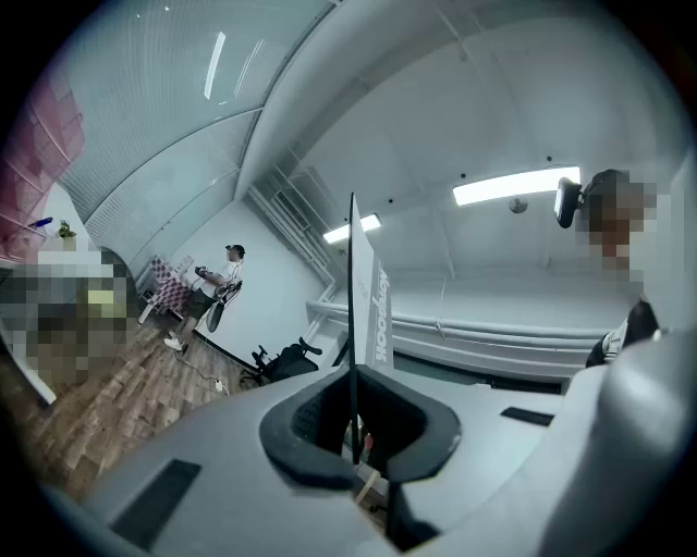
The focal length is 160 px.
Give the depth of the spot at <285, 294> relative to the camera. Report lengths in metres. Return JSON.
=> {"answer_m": 3.50}
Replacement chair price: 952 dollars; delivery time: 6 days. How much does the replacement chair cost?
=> The replacement chair costs 952 dollars.
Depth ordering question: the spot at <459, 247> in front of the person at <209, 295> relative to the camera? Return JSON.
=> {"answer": false}
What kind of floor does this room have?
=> The room has a wood-look plank floor in brown tones.
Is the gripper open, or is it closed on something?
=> The gripper appears to be closed on a thin, flat item with lettering on it.
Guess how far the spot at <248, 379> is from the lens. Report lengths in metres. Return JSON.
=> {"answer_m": 2.42}
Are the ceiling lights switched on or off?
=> The ceiling lights are switched on.
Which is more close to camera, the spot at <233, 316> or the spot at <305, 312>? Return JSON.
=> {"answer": "spot at <233, 316>"}
